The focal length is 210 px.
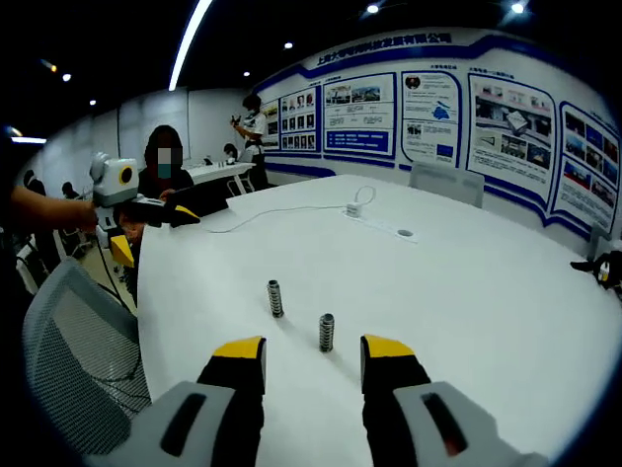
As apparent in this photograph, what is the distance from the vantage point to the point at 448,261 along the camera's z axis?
0.38 metres

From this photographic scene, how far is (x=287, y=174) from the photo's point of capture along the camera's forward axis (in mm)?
3900

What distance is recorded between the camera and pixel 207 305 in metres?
0.29

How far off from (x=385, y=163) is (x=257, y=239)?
7.288 feet

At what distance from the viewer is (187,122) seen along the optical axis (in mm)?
3508

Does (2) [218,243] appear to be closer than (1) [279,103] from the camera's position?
Yes

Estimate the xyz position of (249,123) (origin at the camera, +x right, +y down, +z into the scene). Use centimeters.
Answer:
(-83.9, -149.2, 245.6)

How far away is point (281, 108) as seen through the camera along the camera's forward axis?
3.38 metres

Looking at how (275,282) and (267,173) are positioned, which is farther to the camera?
(267,173)

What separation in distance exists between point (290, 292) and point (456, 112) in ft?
7.23

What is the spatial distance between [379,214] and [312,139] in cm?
283.4

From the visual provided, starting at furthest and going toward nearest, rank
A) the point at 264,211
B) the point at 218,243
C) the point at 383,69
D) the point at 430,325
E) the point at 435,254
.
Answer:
the point at 383,69
the point at 264,211
the point at 218,243
the point at 435,254
the point at 430,325

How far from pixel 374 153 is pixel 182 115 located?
13.385ft

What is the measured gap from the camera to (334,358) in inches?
8.17

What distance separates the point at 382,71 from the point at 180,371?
9.207 feet

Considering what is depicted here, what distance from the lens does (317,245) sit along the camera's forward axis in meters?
0.46

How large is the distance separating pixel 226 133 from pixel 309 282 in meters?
4.97

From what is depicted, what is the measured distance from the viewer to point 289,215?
0.63 metres

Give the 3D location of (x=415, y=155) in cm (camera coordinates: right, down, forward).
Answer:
(112.1, -85.5, 193.9)

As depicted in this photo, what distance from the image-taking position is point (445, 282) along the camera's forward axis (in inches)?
12.36

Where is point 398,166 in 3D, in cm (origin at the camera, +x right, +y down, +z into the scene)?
(99.7, -77.8, 215.0)

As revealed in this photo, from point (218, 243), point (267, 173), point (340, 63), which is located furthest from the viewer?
point (267, 173)

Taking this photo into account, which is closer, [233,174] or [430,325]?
[430,325]
